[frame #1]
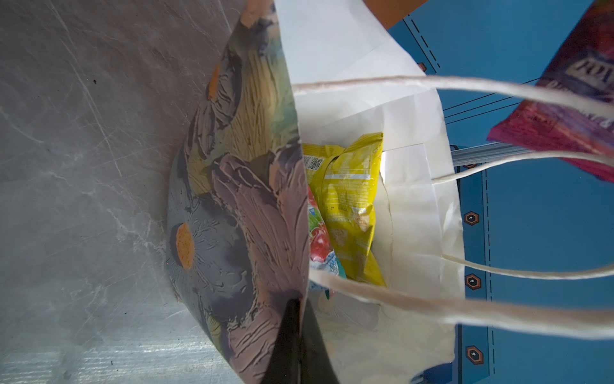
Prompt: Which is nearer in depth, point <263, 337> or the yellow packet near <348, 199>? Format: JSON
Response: {"estimate": "point <263, 337>"}

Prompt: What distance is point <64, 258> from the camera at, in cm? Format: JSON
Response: {"estimate_cm": 21.2}

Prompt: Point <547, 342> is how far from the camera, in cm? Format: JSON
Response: {"estimate_cm": 59.9}

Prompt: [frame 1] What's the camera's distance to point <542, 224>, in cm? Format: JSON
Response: {"estimate_cm": 66.4}

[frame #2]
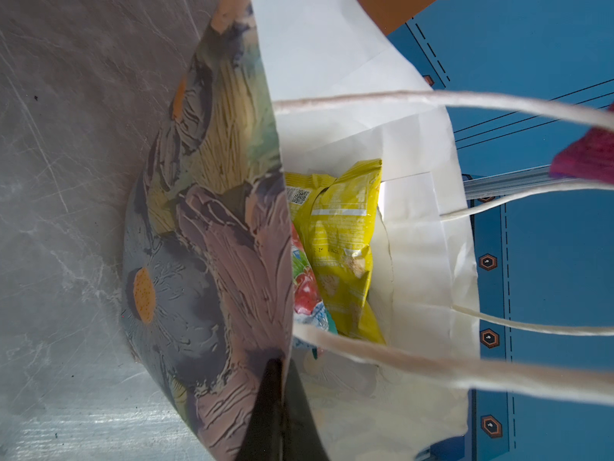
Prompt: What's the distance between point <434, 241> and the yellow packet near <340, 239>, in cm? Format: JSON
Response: {"estimate_cm": 7.8}

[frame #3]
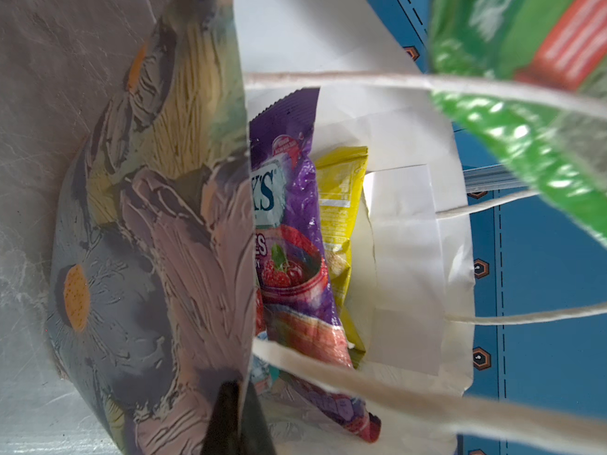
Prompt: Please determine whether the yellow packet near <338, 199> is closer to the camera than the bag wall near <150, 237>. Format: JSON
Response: {"estimate": false}

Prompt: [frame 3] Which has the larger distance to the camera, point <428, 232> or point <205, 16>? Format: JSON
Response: {"estimate": "point <428, 232>"}

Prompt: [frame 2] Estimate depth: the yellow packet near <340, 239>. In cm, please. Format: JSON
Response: {"estimate_cm": 20.0}

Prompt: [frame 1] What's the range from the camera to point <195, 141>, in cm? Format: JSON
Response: {"estimate_cm": 13.2}

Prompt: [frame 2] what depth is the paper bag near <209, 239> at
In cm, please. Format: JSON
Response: {"estimate_cm": 10.2}

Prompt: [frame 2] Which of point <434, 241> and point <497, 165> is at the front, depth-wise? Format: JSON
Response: {"estimate": "point <434, 241>"}

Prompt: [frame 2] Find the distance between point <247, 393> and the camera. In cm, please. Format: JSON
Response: {"estimate_cm": 10.0}

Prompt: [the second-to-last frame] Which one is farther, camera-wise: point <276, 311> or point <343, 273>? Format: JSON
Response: {"estimate": "point <343, 273>"}

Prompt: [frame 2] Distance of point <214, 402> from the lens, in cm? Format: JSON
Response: {"estimate_cm": 11.7}

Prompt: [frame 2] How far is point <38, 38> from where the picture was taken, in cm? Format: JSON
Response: {"estimate_cm": 21.4}

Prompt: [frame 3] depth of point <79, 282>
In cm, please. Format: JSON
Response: {"estimate_cm": 15.0}

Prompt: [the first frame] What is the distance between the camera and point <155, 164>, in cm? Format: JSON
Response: {"estimate_cm": 26.5}

